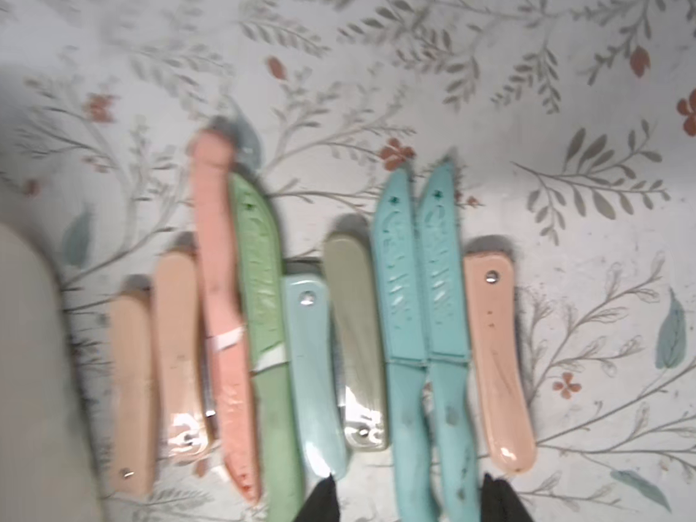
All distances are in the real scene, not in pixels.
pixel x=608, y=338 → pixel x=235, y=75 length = 203 millimeters
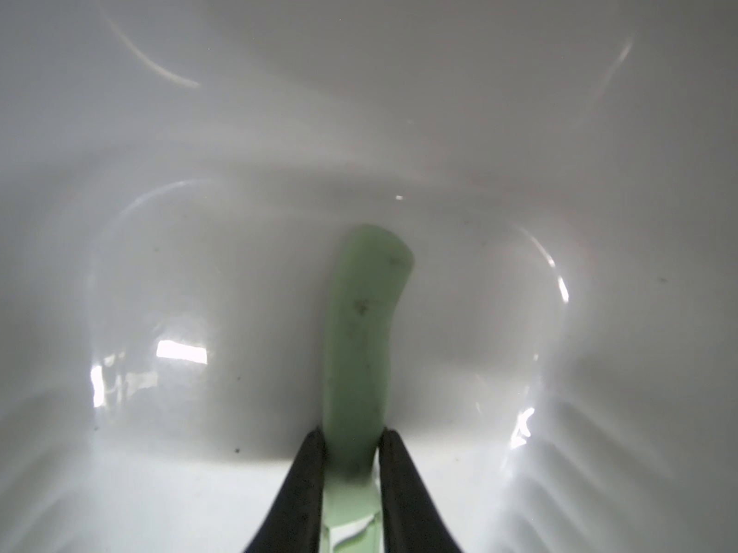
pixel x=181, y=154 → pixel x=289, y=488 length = 72 millimeters
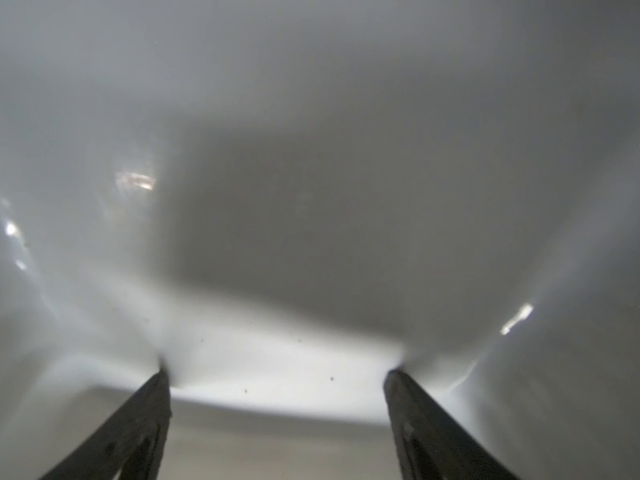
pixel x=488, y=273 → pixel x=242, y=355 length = 72 millimeters
